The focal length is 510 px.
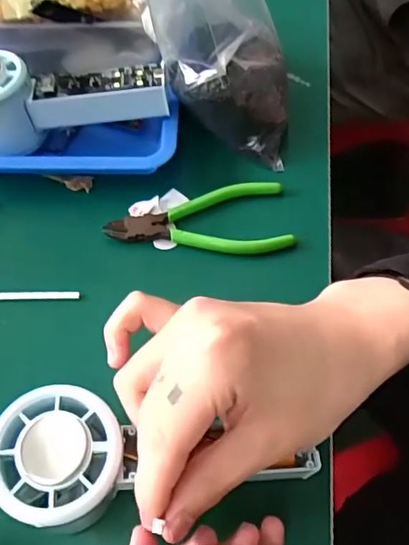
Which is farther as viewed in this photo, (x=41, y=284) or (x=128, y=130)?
(x=128, y=130)

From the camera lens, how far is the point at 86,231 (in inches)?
14.14

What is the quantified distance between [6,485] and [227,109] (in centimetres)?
26.5

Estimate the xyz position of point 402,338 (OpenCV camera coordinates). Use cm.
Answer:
(9.1, 3.0, 24.1)

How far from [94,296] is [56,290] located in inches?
0.97

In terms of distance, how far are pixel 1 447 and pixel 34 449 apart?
0.58 inches

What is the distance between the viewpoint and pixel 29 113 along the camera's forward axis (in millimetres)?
357

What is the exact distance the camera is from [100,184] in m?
0.375

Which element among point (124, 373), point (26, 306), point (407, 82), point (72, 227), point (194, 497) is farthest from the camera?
point (407, 82)

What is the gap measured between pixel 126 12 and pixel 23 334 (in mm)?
253

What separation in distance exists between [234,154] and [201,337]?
0.216 metres

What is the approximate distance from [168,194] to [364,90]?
46.7cm

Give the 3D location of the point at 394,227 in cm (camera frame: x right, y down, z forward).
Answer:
(39.8, -9.6, 109.0)

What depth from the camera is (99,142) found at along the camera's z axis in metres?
0.398

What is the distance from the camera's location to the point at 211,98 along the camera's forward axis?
348 millimetres

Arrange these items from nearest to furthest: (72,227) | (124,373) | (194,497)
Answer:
(194,497), (124,373), (72,227)

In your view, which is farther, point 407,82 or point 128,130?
point 407,82

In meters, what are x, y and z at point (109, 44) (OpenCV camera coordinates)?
(-0.075, -0.181, 0.397)

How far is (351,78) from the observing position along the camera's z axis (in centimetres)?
69.7

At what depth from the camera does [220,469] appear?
21.3 centimetres

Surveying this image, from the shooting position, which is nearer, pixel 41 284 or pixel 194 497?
pixel 194 497

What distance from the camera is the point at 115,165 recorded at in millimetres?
351

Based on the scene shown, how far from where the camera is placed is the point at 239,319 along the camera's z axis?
21.2cm
